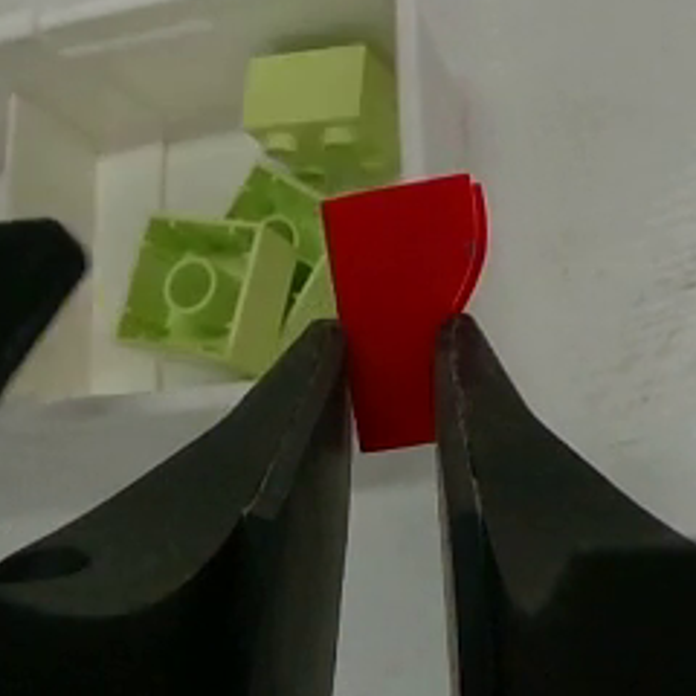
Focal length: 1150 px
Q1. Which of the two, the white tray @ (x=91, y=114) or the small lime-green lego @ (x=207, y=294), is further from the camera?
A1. The white tray

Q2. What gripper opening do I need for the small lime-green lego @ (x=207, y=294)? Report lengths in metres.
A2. 0.036 m

